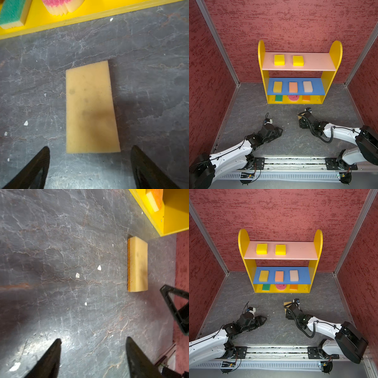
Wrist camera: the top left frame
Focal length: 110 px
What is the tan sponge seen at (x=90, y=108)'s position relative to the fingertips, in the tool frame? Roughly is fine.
About 0 centimetres right, 0 centimetres up and 6 centimetres forward.
